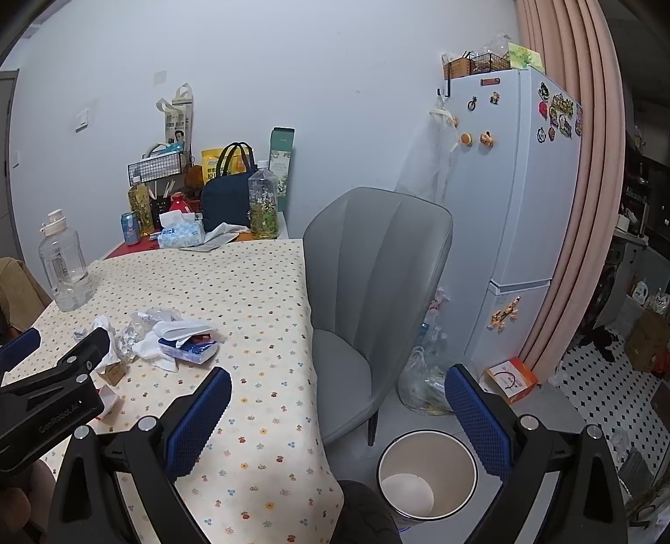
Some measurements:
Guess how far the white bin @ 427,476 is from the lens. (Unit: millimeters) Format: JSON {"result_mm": 603}
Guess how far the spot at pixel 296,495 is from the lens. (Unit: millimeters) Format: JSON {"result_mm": 187}
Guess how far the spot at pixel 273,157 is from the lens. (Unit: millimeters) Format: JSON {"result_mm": 1023}
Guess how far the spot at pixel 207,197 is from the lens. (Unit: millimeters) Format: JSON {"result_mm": 792}
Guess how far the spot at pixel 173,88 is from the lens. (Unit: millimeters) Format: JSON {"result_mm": 825}
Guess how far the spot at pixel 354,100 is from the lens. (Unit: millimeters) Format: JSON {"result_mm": 1035}
